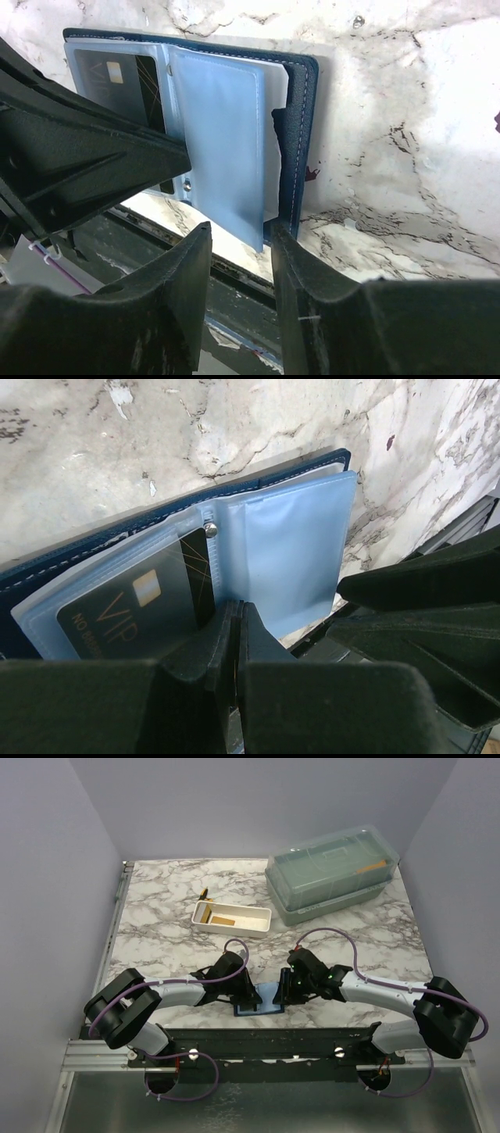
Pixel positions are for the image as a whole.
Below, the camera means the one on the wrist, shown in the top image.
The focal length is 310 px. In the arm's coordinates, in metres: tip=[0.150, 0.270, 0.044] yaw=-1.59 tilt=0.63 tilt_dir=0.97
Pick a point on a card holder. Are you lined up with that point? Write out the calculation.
Card holder: at (301, 117)
Going straight down, the gripper lands at: (249, 221)
Error right in the image ~ 0.019 m
Error up in the image ~ 0.052 m
Image right, in the arm's axes = (cos(yaw), sin(yaw)) = (cos(-1.59), sin(-1.59)) = (-0.019, -1.000)
Image up, in the arm's axes = (-sin(yaw), cos(yaw)) = (1.000, -0.019)
Move = error right * image right + error up * image up = 0.019 * (-0.019, -1.000) + 0.052 * (1.000, -0.019) = (0.052, -0.020) m
New position = tip + move = (0.150, 0.270) + (0.052, -0.020) = (0.202, 0.250) m
Distance to move = sqrt(0.052**2 + (-0.020)**2) = 0.056 m
Lined up (within 0.02 m)? 0.056 >= 0.02, so no
